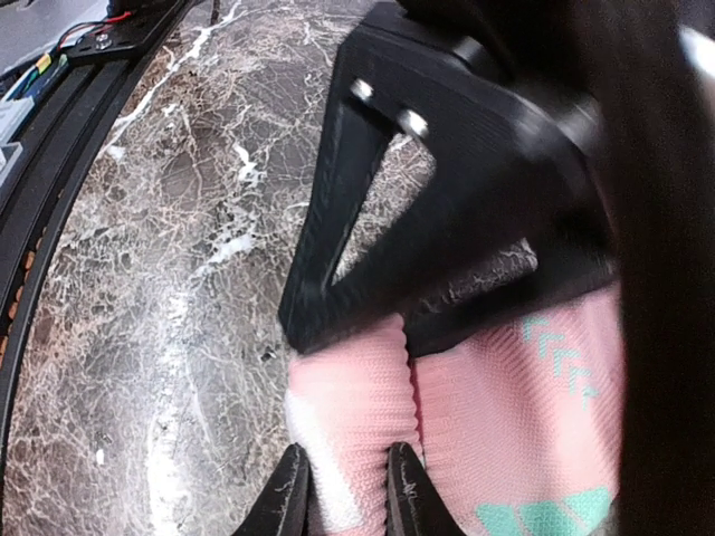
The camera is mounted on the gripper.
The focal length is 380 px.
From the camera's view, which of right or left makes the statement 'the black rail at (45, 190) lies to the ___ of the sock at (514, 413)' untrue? right
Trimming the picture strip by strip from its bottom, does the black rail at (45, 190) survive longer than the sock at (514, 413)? yes
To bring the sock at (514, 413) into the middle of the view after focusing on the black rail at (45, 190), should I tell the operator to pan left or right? right
